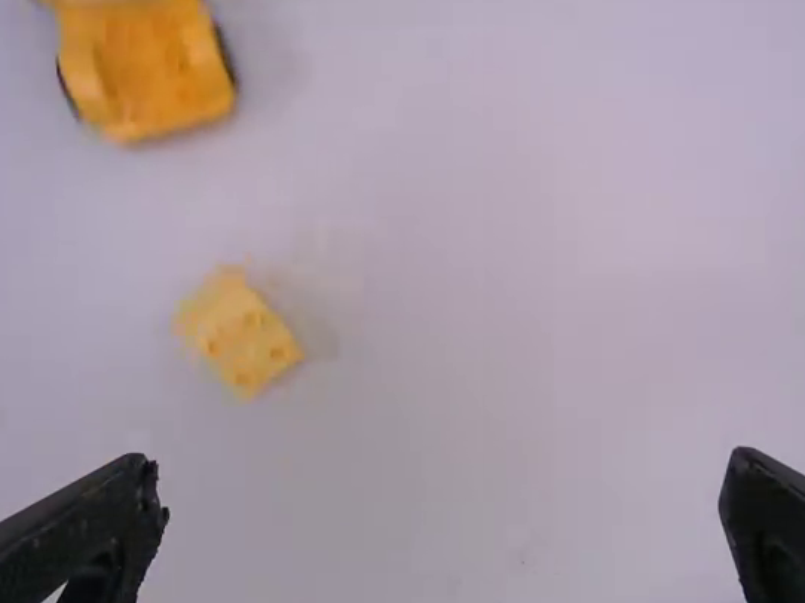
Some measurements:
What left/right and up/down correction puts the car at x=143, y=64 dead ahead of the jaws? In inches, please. Left 4.4 inches, up 1.9 inches.
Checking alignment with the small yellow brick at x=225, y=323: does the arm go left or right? Left.
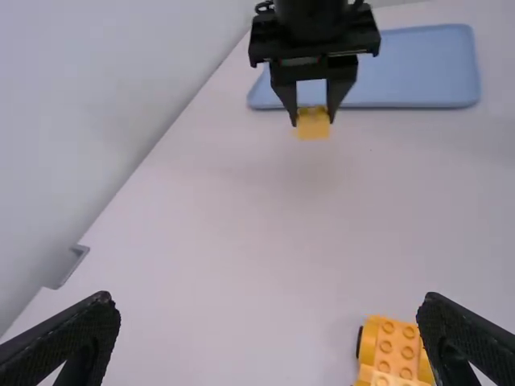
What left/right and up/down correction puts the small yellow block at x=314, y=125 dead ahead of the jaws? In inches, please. Right 1.9 inches, up 0.0 inches.
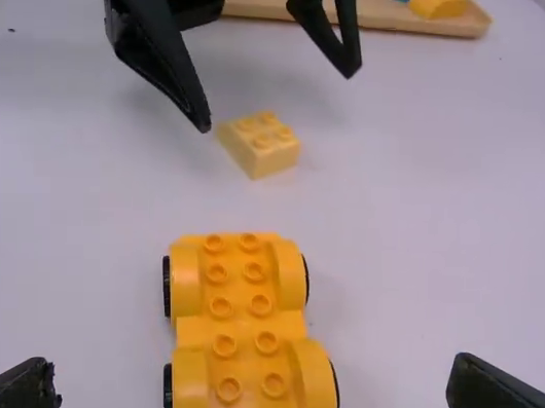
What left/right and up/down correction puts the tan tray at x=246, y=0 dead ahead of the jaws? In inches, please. Left 0.2 inches, up 4.1 inches.
